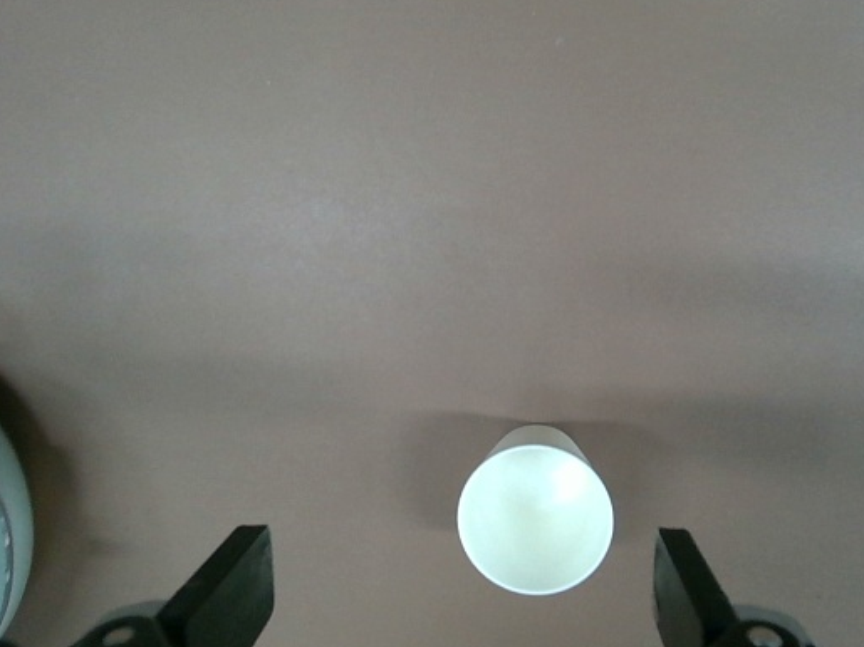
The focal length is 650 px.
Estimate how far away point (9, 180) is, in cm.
41.0
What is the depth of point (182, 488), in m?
0.42
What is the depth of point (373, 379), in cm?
40.7
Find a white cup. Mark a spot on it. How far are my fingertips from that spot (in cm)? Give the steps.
Where the fingertips would meet: pixel (462, 562), depth ~ 16.4 cm
White cup: pixel (510, 543), depth ~ 35.5 cm
Ahead = object depth - fingertip depth = 35.5 - 16.4 = 19.1 cm
Right of the fingertips ~ 1.4 cm
Down from the fingertips ~ 6.2 cm
Distance = sqrt(ahead**2 + right**2 + down**2) = sqrt(19.1**2 + 1.4**2 + 6.2**2) = 20.1 cm
